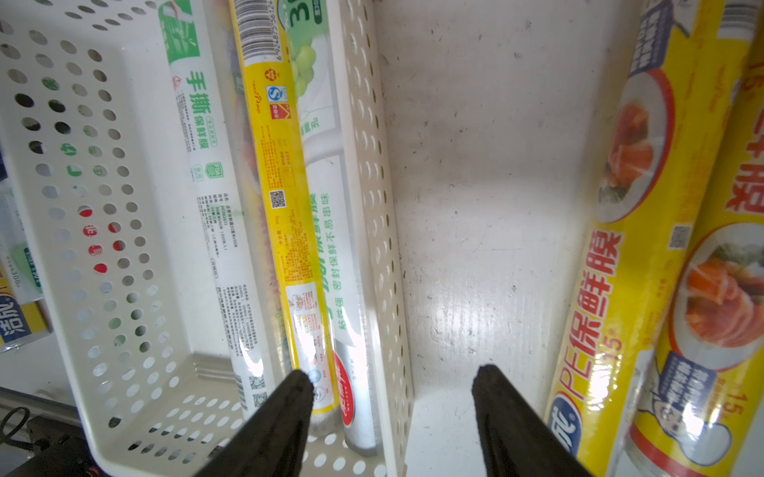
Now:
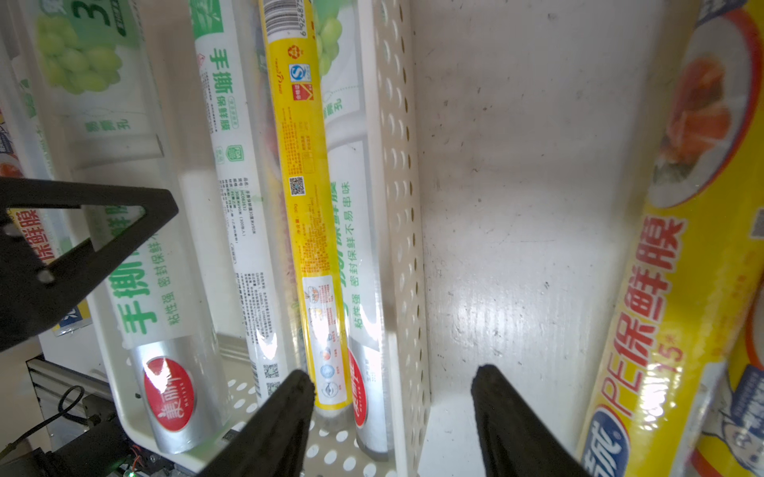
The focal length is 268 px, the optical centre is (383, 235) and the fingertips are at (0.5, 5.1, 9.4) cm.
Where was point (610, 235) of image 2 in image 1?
[566, 245]
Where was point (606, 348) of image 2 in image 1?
[563, 342]
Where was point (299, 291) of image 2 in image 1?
[282, 301]
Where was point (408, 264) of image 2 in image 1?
[385, 266]
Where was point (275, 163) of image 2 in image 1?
[254, 178]
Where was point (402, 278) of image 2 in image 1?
[381, 278]
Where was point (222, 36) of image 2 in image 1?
[198, 60]
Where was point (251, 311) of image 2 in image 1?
[235, 324]
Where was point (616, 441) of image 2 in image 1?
[571, 422]
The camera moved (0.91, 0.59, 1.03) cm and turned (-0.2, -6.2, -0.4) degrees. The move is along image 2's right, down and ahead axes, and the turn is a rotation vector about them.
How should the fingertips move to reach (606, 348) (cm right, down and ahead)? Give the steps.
Match in image 1: (563, 342)
Lens distortion: small
Corrected for the turn = (563, 342) rotated by (0.2, 6.2, 0.4) degrees = (607, 351)
Disparity in y = 351 - 348 = 3 px, too small to triangulate
Estimated depth ≈ 14.5 cm
Right of the camera ≈ 12.0 cm
Down from the camera ≈ 5.7 cm
Offset = (right, down, depth) - fingertips = (12.0, 5.7, 14.5) - (0.5, 5.1, 9.4) = (11.5, 0.6, 5.1) cm
Between the fingers? no
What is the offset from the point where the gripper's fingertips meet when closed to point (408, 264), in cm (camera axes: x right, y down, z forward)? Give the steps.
Match in image 1: (385, 266)
Lens distortion: small
Corrected for the turn = (385, 266) rotated by (0.2, 6.2, 0.4) degrees = (414, 265)
Disparity in x = 414 - 408 = 6 px, too small to triangulate
Estimated depth ≈ 14.5 cm
Right of the camera ≈ 1.3 cm
Down from the camera ≈ 1.4 cm
Offset = (right, down, depth) - fingertips = (1.3, 1.4, 14.5) - (0.5, 5.1, 9.4) = (0.8, -3.7, 5.1) cm
Between the fingers? no
